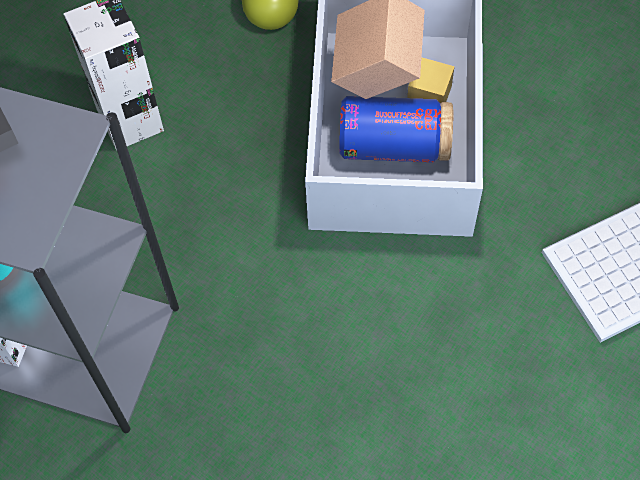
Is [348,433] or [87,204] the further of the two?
[87,204]

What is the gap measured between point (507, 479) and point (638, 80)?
0.562 metres

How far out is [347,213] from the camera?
4.599 ft

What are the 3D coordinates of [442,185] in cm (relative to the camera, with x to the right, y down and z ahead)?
(13.8, -6.1, 133.2)

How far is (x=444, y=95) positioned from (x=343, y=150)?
150 millimetres

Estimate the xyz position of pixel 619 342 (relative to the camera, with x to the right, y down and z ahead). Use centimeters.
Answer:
(34.8, 11.9, 137.2)

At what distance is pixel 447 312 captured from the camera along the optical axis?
4.572ft

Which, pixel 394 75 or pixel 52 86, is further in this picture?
pixel 52 86

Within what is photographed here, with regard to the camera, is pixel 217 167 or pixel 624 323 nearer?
pixel 624 323

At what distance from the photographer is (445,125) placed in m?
1.420

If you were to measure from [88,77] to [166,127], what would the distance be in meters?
0.142

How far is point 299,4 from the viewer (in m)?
1.597

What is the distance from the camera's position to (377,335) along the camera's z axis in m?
1.382

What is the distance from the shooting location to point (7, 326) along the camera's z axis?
1166 millimetres

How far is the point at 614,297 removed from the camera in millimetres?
1379

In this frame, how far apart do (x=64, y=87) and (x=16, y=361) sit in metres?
0.388

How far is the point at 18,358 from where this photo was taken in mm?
1362
